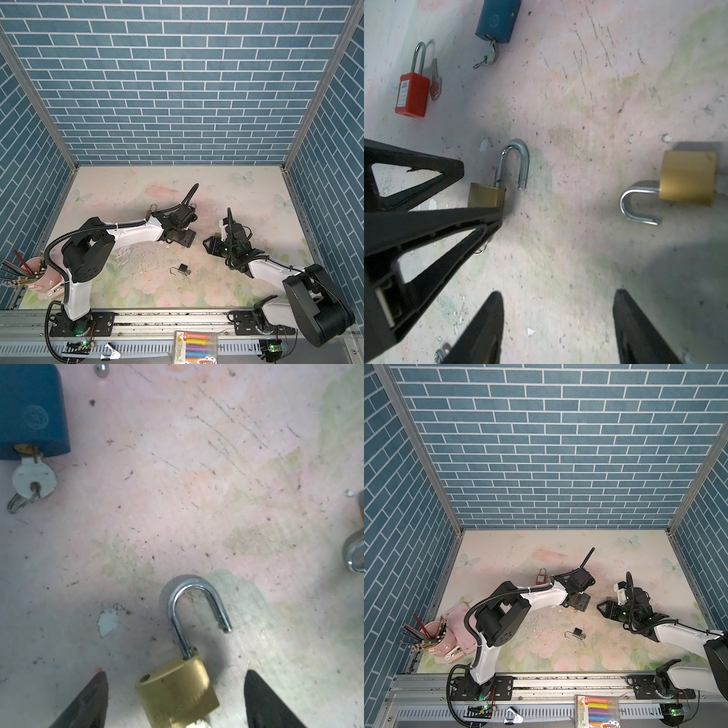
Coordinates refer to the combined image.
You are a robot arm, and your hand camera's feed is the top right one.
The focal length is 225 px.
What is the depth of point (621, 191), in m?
0.119
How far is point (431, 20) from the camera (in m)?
0.297
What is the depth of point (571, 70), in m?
0.147
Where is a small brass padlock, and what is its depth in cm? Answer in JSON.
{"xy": [687, 177], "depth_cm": 9.3}
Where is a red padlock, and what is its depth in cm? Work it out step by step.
Position in the image: (413, 93)
Endpoints: (400, 76), (431, 82)
Size in pixels = sqrt((431 - 400)^2 + (82 - 76)^2) = 32 px
Actual size ≈ 3.9 cm
Depth = focal length * actual size / size in pixels = 225 * 3.9 / 32 = 27.4 cm
